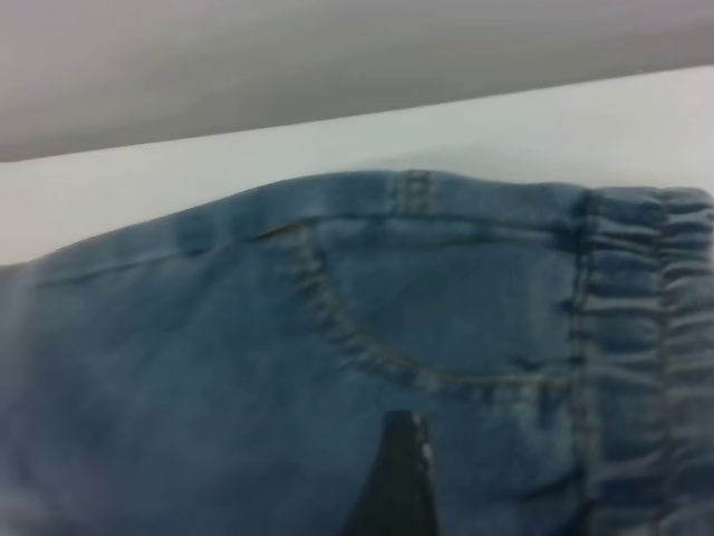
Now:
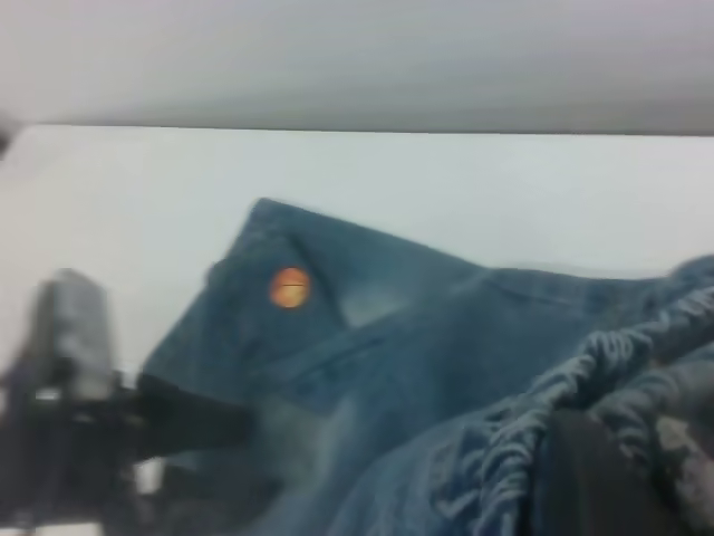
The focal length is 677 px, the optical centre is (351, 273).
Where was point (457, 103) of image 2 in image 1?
[152, 105]
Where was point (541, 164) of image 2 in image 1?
[253, 156]
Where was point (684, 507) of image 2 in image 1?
on the gripper
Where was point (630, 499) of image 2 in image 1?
on the gripper
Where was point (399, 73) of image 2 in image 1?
[73, 75]
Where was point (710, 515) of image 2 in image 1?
on the gripper
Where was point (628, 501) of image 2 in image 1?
on the gripper
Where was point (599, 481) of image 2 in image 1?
on the gripper
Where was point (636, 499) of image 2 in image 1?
on the gripper
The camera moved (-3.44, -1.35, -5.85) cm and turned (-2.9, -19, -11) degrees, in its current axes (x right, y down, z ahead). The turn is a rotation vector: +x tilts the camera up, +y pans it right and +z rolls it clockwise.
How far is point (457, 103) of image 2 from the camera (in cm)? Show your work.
Match in image 1: (152, 105)
Lens distortion: small
Without the rotation = (152, 105) rotated by (2.9, 19, 11) degrees = (417, 61)
Shift in y = 61 - 103 = -42 px
Pixels from centre = 61 - 273 = -212 px
Depth = (focal length * move down - pixels from centre * move ahead) / shift = (677 * (-1.35) - (-212) * (-5.85)) / (-42) = (-913.95 - 1240.2) / (-42) = -2154.15 / (-42) = 51.3 cm
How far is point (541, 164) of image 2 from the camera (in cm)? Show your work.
Match in image 1: (253, 156)
Lens distortion: small
Without the rotation = (253, 156) rotated by (2.9, 19, 11) degrees = (507, 123)
Shift in y = 123 - 164 = -41 px
Pixels from centre = 123 - 273 = -150 px
Depth = (focal length * move down - pixels from centre * move ahead) / shift = (677 * (-1.35) - (-150) * (-5.85)) / (-41) = (-913.95 - 877.5) / (-41) = -1791.45 / (-41) = 43.7 cm
